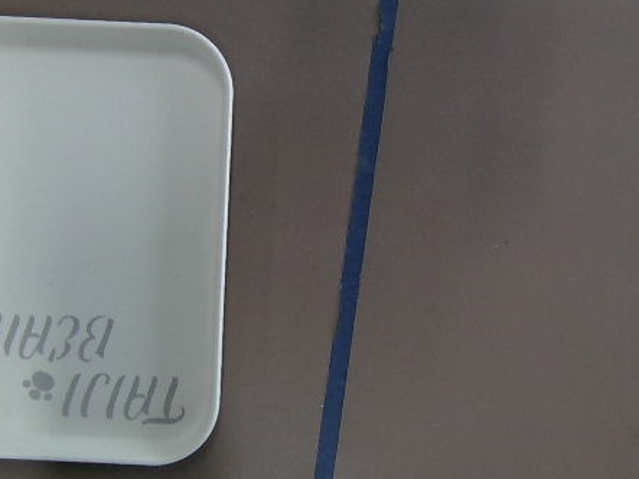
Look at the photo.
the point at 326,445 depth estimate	35.3 cm.
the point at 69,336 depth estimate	35.0 cm.
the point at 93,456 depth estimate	34.7 cm.
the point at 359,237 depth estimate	35.2 cm.
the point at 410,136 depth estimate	35.3 cm.
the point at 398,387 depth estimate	35.3 cm.
